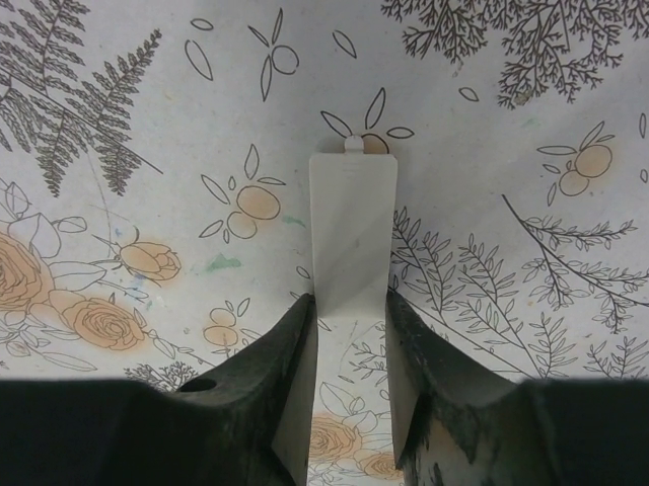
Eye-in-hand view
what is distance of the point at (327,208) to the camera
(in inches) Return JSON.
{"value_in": 5.0}
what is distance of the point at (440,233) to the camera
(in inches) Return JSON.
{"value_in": 5.2}
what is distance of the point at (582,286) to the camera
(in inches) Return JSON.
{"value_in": 5.5}
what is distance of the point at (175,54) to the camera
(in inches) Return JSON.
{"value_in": 4.3}
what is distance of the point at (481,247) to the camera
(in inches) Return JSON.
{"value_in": 5.3}
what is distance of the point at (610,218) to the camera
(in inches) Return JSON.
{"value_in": 4.9}
